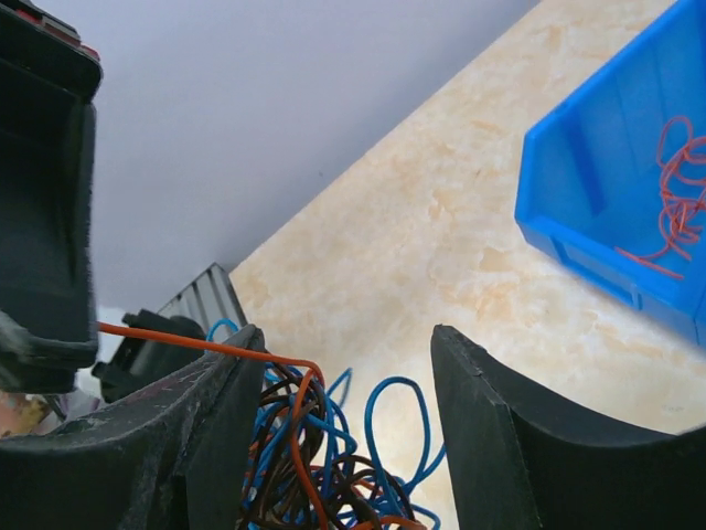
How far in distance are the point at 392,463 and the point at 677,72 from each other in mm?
375

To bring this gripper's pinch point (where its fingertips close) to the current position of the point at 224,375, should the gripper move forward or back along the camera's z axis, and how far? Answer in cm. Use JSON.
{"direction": "back", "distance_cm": 4.5}

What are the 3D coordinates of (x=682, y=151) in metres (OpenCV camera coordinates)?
(0.249, -0.086, 0.353)

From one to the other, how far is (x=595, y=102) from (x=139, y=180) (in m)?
0.55

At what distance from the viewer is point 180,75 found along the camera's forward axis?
1.991 ft

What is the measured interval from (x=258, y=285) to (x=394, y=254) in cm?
20.5

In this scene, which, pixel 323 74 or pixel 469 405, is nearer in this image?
pixel 469 405

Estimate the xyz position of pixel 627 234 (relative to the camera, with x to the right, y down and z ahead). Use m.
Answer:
(0.218, -0.024, 0.372)

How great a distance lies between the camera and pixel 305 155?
71.6 cm

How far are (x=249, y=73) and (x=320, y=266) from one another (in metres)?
0.28

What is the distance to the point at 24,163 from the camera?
11.5 cm

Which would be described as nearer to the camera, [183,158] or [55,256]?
[55,256]

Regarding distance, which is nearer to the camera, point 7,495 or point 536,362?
point 7,495

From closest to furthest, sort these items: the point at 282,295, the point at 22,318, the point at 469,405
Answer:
the point at 22,318 → the point at 469,405 → the point at 282,295

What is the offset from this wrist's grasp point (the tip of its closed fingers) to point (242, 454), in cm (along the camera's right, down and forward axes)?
(-2.7, 2.6, -2.9)

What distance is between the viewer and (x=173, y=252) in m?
0.70

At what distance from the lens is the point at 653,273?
0.28m

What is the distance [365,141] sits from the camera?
743mm

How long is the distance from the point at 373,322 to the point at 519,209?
0.592 feet

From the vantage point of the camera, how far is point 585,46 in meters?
0.57

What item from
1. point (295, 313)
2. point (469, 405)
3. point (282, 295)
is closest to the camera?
point (469, 405)

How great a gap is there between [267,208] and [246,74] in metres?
0.19

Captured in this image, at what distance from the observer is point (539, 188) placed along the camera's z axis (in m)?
0.36

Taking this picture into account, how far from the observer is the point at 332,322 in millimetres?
505

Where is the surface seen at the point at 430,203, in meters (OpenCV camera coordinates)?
(0.088, -0.069, 0.541)

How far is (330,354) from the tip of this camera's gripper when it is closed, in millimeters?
335

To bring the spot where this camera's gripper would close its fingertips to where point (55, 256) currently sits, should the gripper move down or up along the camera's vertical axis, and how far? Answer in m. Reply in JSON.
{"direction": "up", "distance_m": 0.023}
